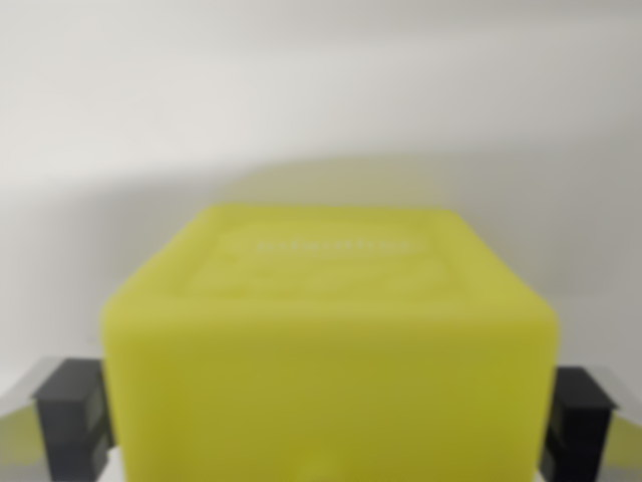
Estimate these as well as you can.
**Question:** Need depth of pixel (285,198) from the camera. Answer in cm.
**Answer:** 11.0 centimeters

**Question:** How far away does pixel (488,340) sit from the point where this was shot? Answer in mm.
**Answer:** 67 millimeters

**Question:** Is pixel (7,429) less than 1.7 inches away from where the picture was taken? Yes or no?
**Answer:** no

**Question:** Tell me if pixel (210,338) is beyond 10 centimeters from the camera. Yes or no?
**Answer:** no

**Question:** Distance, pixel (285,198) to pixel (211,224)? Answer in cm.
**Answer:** 1.9 centimeters

